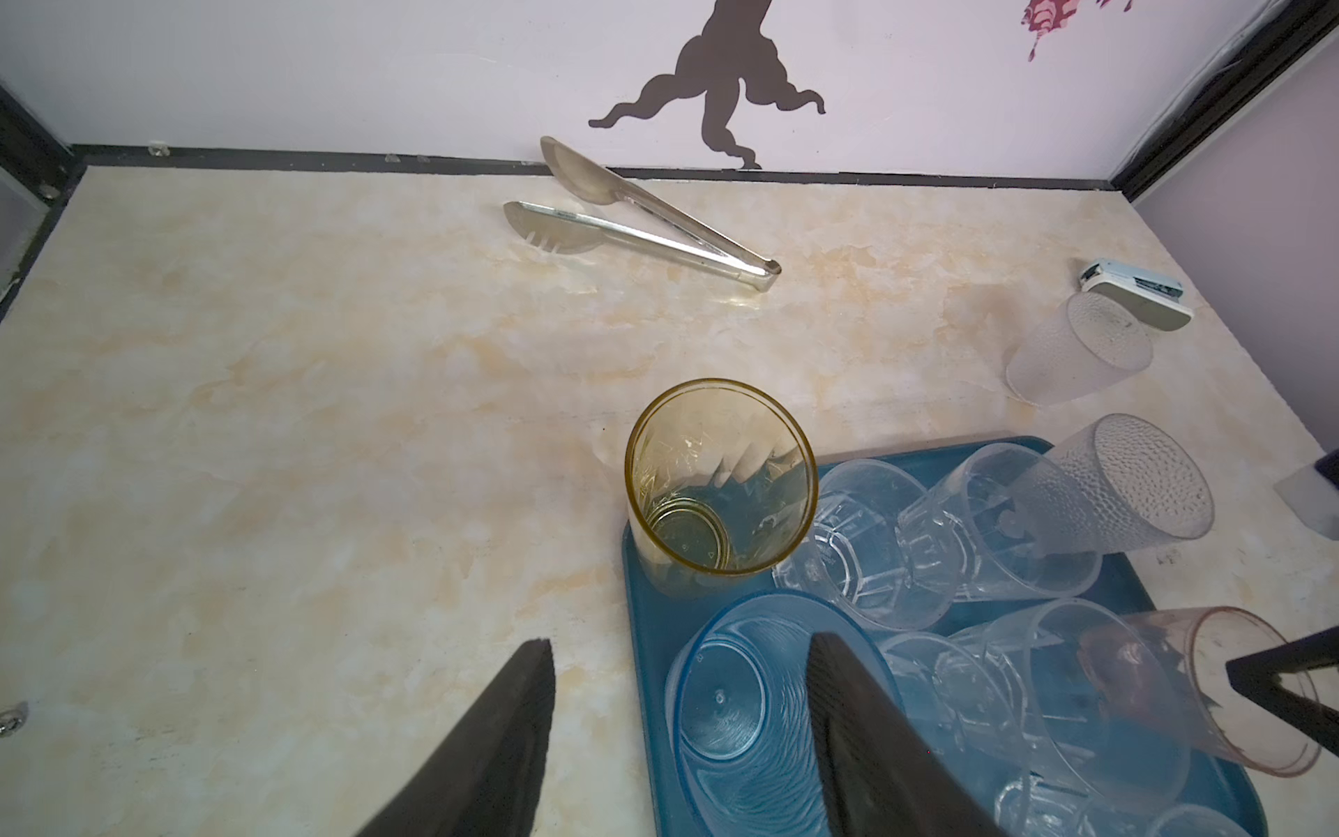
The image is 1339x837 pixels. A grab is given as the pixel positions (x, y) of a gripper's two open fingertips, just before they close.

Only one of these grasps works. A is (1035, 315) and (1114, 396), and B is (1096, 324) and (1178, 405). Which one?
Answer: A

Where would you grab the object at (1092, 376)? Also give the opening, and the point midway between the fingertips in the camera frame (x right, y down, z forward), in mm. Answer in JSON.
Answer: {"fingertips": [[1039, 309], [1121, 395]], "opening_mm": 90, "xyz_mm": [347, -41, 403]}

